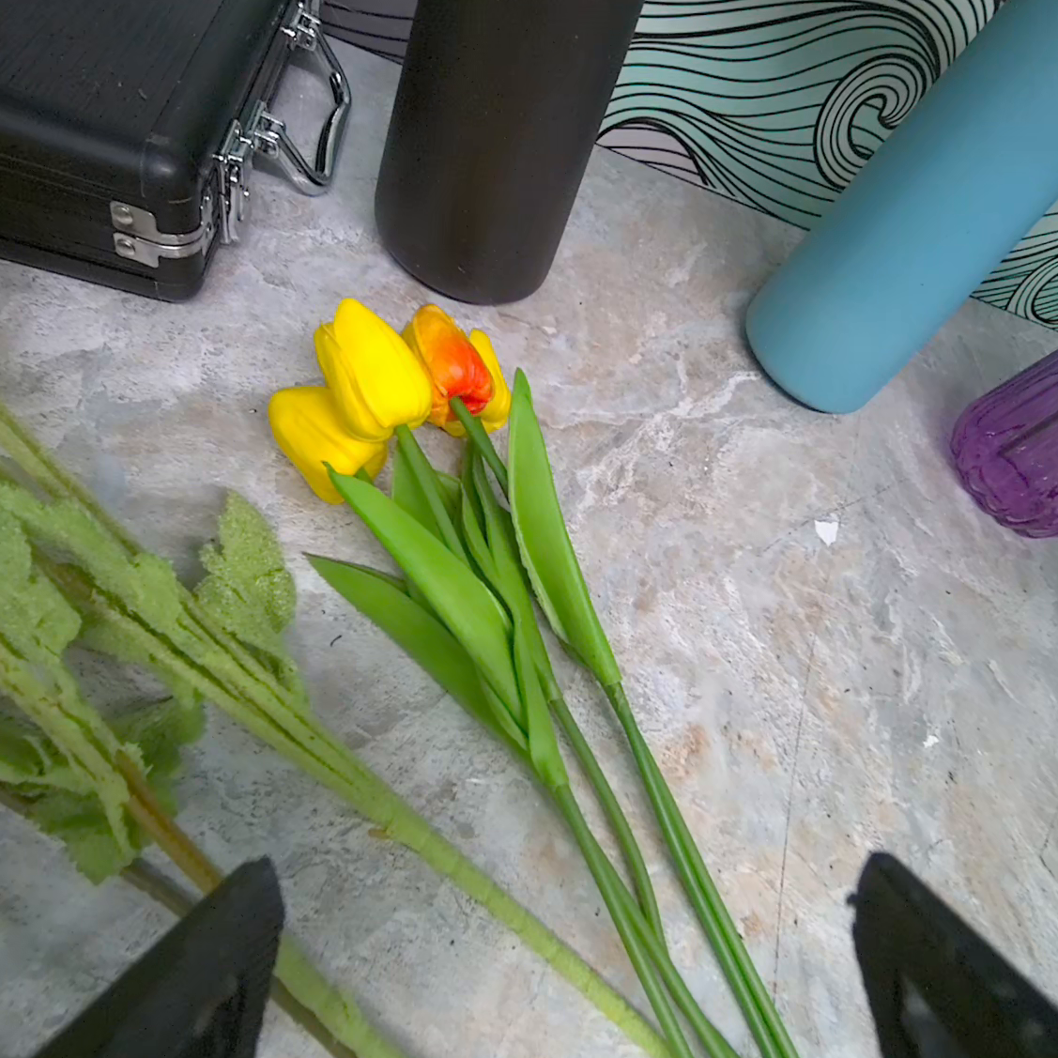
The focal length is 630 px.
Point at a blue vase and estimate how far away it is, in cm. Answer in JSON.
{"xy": [945, 198], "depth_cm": 31.7}
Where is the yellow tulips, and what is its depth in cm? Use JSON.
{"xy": [370, 374], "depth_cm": 21.8}
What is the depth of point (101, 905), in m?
0.17
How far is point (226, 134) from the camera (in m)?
0.27
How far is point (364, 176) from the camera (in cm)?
36.8
